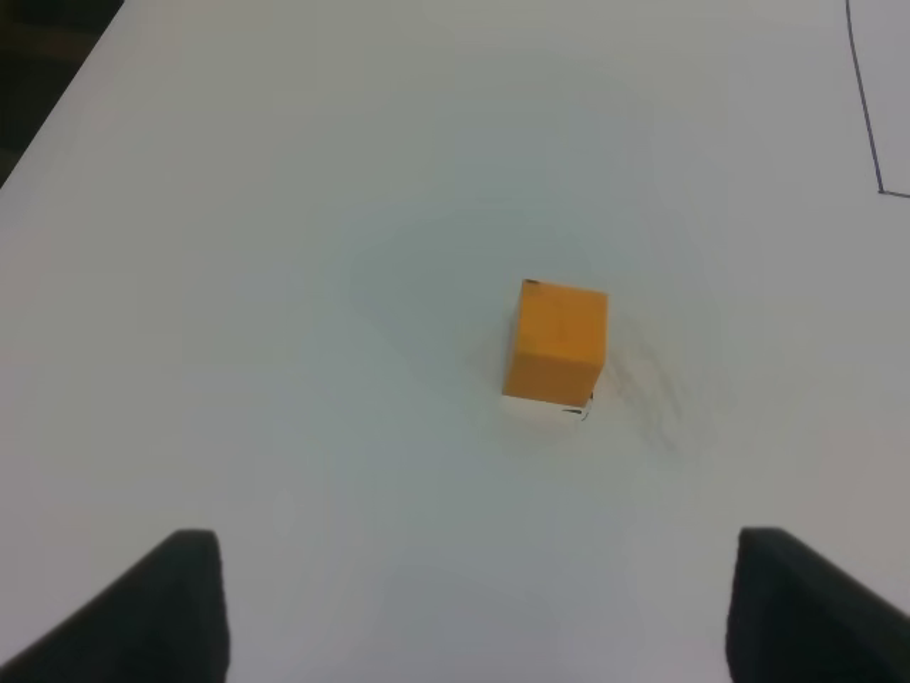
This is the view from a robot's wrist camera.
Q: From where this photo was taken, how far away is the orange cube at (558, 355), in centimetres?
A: 36.5 cm
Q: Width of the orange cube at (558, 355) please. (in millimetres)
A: 39 mm
